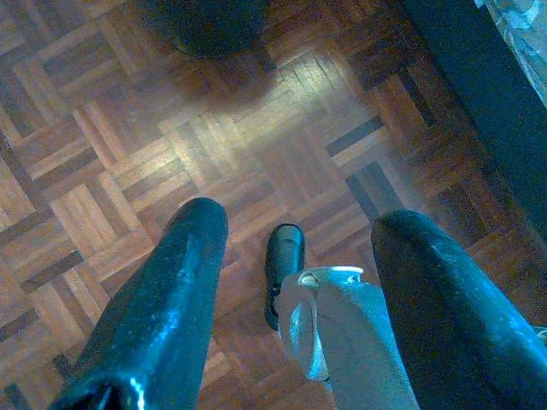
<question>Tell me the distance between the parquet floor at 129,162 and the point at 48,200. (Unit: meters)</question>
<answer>about 0.171 meters</answer>
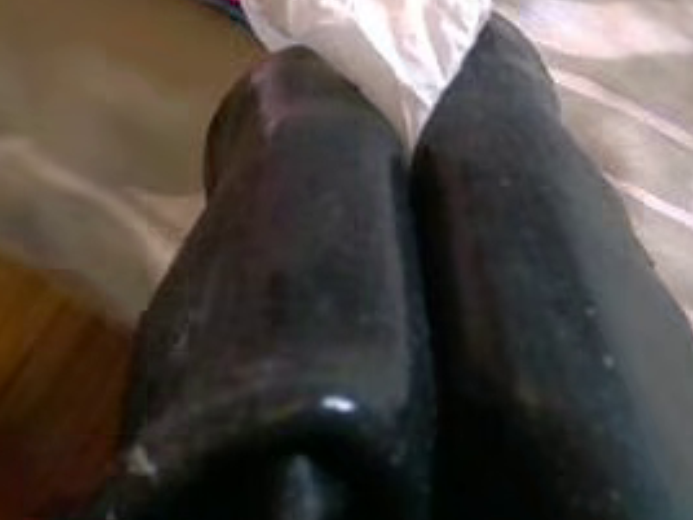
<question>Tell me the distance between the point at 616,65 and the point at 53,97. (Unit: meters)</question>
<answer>about 0.118 meters</answer>
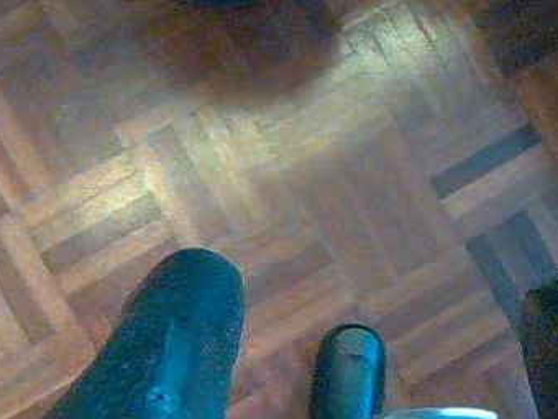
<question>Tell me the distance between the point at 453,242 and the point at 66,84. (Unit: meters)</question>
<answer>about 0.424 meters</answer>
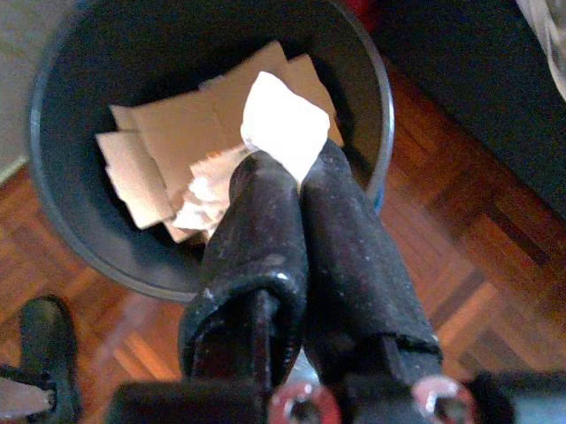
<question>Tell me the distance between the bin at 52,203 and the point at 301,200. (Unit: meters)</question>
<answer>about 0.252 meters</answer>
